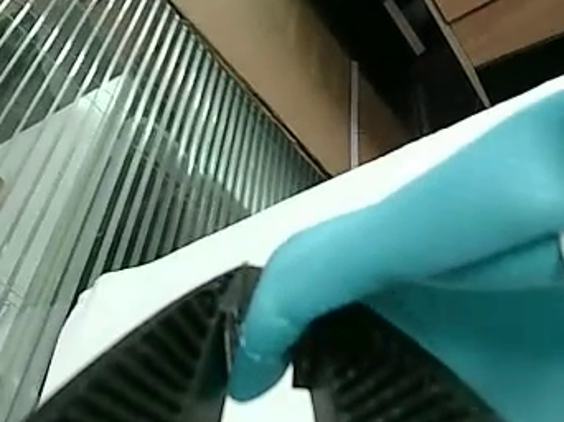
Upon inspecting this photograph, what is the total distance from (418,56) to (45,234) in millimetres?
1408

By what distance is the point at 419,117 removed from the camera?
1.923 m

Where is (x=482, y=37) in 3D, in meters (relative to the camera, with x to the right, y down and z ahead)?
(0.422, -0.366, 1.538)

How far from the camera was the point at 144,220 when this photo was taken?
3.800ft

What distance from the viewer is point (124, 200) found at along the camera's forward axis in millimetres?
1134

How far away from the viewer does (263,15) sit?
1579 mm

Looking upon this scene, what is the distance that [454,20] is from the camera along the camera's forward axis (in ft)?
4.963

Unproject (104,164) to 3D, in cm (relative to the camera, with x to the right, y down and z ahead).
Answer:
(-26.6, -7.1, 112.8)

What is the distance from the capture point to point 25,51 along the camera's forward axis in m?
1.070

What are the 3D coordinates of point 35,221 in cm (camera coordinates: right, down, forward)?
(-31.6, 1.3, 97.4)

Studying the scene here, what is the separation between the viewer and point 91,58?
118.2cm

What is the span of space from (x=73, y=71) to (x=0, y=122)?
181 mm

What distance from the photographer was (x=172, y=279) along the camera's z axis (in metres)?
0.706

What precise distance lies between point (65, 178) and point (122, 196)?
109mm

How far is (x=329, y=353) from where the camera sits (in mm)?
111

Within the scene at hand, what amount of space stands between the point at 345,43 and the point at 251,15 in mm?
477
